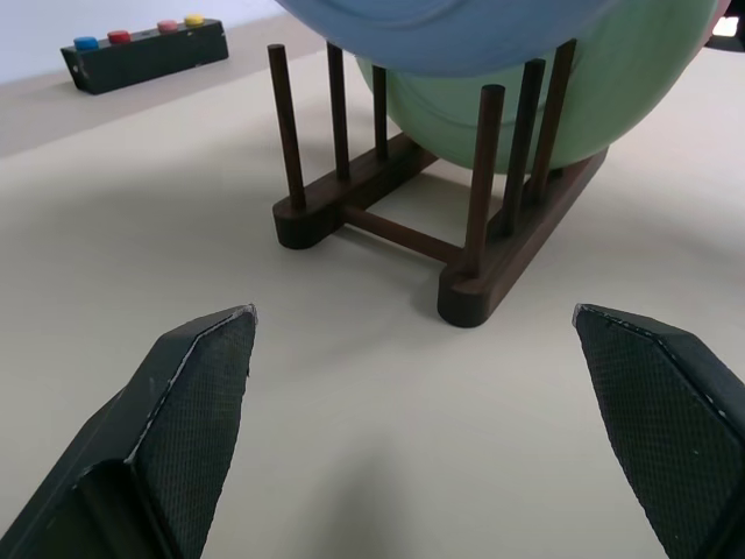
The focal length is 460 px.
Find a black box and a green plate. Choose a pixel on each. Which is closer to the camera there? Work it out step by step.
Black box: pixel (154, 55), depth ≈ 49.3 cm
Green plate: pixel (632, 57), depth ≈ 19.9 cm
Comparison: 19.9 < 49.3
Closer: green plate
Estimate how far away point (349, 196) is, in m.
0.26
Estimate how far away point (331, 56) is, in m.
0.21
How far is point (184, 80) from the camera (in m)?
0.49
